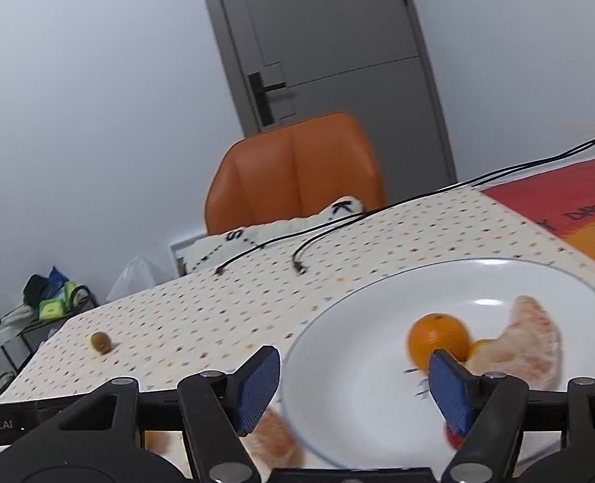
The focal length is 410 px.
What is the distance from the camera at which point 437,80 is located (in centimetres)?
169.9

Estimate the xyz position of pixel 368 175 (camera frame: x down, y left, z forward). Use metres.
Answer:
(-0.146, -0.154, 0.886)

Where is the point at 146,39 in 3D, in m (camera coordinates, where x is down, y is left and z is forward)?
(-0.913, 0.714, 1.619)

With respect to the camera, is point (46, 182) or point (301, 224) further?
point (46, 182)

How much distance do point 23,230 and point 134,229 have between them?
0.68 meters

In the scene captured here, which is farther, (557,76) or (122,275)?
(122,275)

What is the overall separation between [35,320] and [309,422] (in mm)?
2099

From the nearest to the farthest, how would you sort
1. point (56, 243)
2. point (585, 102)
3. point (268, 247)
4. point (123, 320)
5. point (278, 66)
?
point (123, 320) < point (268, 247) < point (585, 102) < point (278, 66) < point (56, 243)

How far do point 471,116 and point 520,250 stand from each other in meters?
1.32

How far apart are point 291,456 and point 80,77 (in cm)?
197.5

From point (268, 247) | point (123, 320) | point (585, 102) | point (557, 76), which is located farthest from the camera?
point (557, 76)

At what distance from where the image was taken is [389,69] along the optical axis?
5.632 ft

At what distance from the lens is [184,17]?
5.258 feet

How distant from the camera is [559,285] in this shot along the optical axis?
9.32 inches

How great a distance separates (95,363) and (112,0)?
70.80 inches

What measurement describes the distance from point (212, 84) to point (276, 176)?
900mm

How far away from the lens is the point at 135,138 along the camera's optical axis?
1.75 metres

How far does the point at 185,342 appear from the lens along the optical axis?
42.4 cm

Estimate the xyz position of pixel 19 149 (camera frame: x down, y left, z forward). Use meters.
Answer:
(-0.471, 1.436, 1.703)

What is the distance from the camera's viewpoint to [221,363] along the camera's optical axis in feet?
1.19

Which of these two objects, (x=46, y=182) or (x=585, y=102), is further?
(x=46, y=182)

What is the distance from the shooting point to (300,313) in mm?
404

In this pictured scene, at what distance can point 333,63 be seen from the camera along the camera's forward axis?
1700mm
